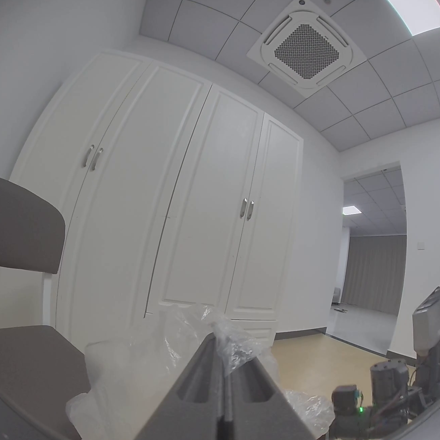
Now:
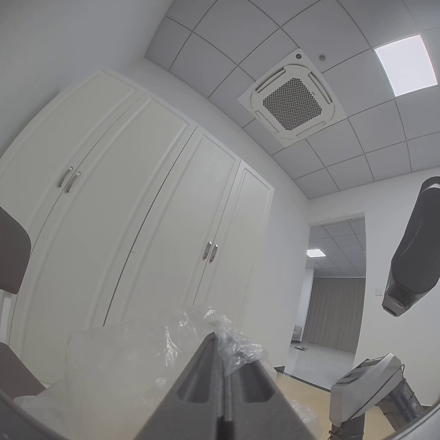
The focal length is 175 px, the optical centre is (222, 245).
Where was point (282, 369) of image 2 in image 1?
[323, 330]
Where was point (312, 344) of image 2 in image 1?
[351, 306]
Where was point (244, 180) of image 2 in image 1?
[271, 132]
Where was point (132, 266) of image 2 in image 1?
[170, 232]
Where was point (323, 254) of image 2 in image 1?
[359, 211]
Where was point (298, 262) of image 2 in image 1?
[334, 219]
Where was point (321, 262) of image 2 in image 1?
[357, 220]
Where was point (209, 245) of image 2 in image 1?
[245, 203]
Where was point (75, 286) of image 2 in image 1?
[116, 259]
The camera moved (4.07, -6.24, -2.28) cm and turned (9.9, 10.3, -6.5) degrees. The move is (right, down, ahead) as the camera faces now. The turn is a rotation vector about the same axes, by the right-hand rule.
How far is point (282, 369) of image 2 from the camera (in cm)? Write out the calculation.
Same point in image 1: (323, 330)
Lens distortion: too large to triangulate
Depth ~ 216.6 cm
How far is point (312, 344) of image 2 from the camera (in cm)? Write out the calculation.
Same point in image 1: (351, 306)
Lens distortion: too large to triangulate
Depth ~ 538.1 cm
